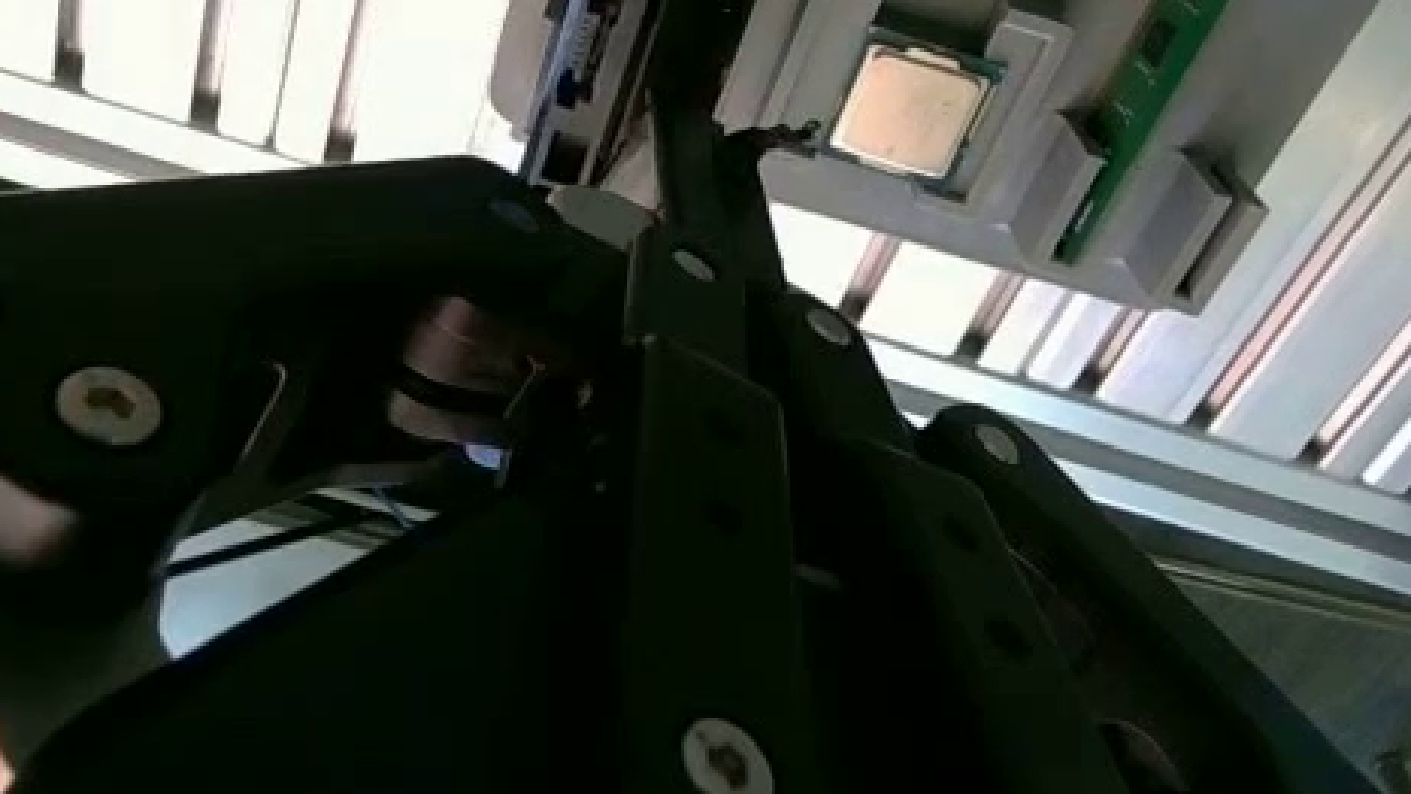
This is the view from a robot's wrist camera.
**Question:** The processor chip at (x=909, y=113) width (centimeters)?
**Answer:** The span of the processor chip at (x=909, y=113) from edge to edge is 3.2 cm.

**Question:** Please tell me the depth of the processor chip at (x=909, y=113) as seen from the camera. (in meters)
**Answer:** In camera coordinates, the processor chip at (x=909, y=113) has a depth of 0.306 m.

